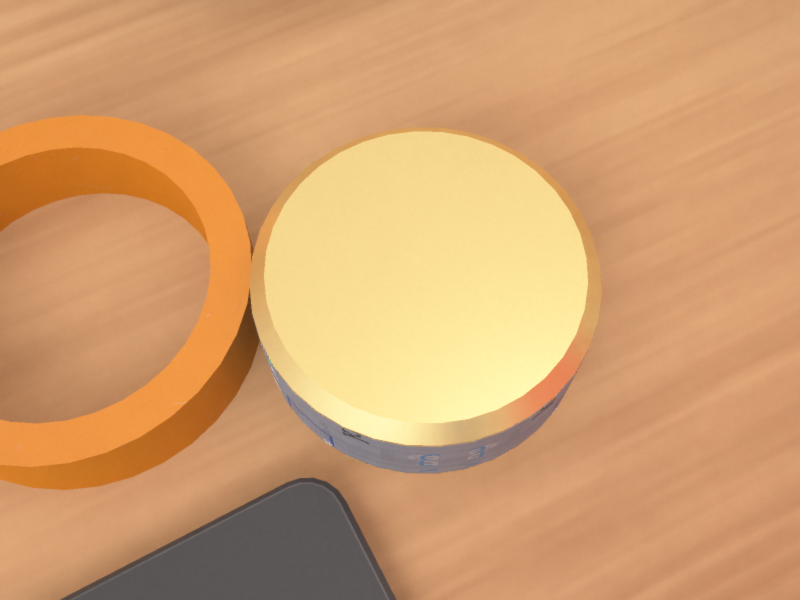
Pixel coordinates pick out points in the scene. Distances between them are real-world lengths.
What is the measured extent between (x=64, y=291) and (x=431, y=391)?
11.3 centimetres

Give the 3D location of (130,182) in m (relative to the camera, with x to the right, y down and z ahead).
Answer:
(-0.076, -0.033, 0.263)

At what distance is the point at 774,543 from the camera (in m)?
0.232

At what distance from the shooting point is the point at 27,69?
290mm

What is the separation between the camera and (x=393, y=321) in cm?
21.8

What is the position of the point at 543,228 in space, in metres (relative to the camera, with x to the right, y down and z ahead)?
(0.035, -0.017, 0.228)

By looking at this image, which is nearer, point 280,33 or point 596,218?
point 596,218

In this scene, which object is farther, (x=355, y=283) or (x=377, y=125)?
(x=377, y=125)

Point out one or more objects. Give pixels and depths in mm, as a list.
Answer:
- can (424, 298): 220 mm

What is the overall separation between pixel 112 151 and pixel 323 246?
0.068 meters

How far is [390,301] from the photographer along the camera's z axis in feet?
0.721

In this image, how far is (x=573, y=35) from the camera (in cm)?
29.5

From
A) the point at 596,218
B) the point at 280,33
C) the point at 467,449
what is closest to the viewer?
the point at 467,449

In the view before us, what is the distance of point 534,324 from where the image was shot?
0.713ft

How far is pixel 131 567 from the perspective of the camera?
22.1 cm

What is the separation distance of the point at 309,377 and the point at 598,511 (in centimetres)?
8.2

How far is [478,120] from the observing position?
0.282 m

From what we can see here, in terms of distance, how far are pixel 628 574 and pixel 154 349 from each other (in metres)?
0.135
